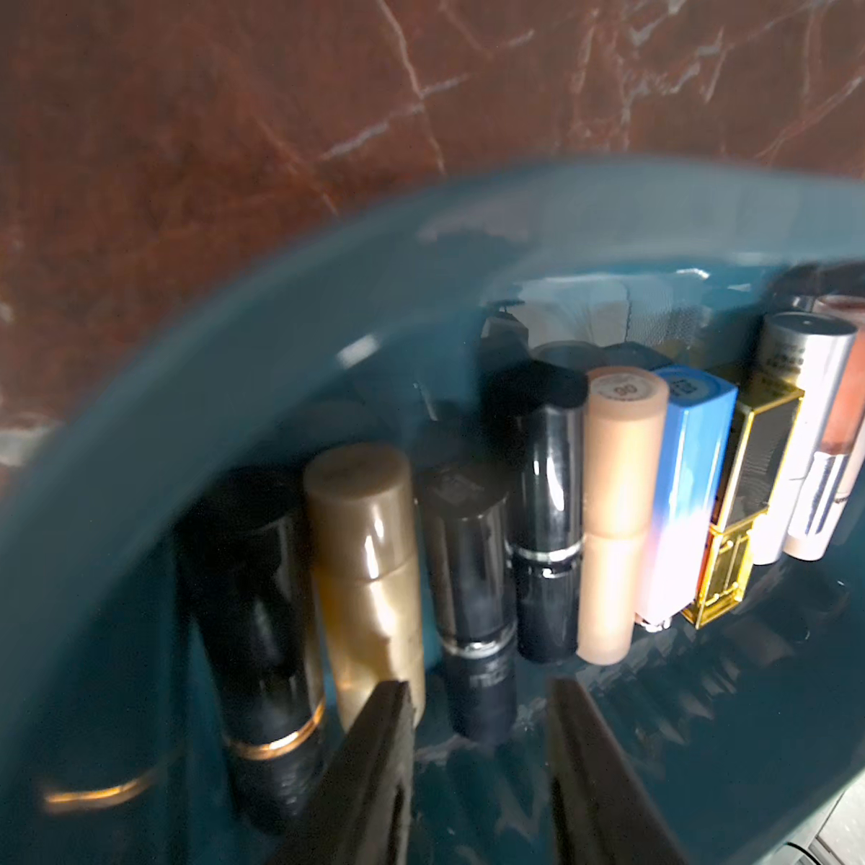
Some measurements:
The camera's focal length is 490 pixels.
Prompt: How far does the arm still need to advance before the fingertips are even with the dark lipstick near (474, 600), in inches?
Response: 0.8

